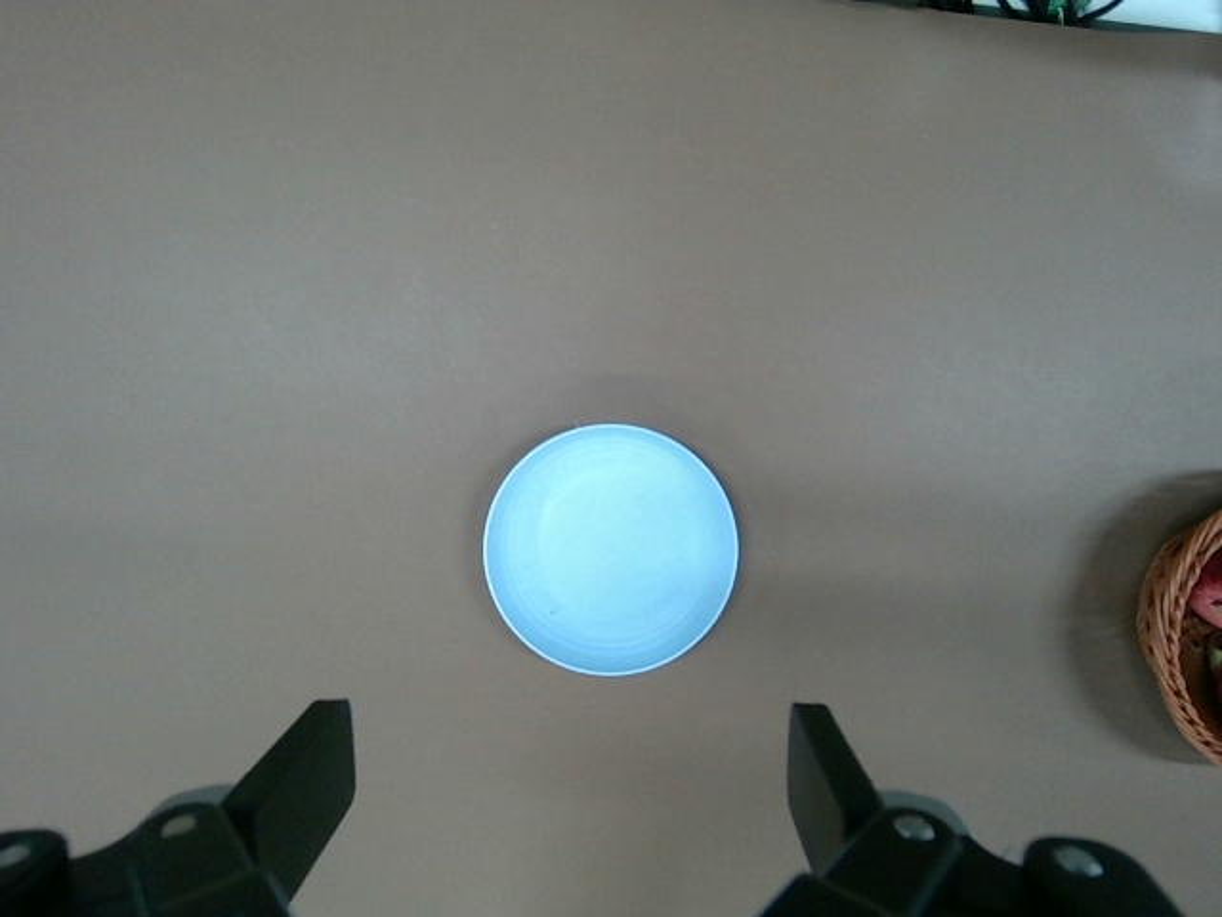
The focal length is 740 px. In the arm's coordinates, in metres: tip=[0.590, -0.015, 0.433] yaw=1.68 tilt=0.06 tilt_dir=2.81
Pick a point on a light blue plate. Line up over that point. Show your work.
Light blue plate: pixel (608, 535)
Where the gripper would land: (592, 525)
Error right in the image ≈ 0.012 m
Error up in the image ≈ -0.008 m
Image right, in the arm's axes = (cos(yaw), sin(yaw)) = (cos(1.68), sin(1.68)) = (-0.109, 0.994)
Image up, in the arm's axes = (-sin(yaw), cos(yaw)) = (-0.994, -0.109)
Move = error right × image right + error up × image up = 0.012 × (-0.109, 0.994) + (-0.008) × (-0.994, -0.109) = (0.007, 0.013) m
Target = tip + move = (0.590, -0.015) + (0.007, 0.013) = (0.597, -0.002) m
Distance to move = √(0.007² + 0.013²) = 0.015 m
Already lined up (within 0.02 m)? 0.015 < 0.02, so yes
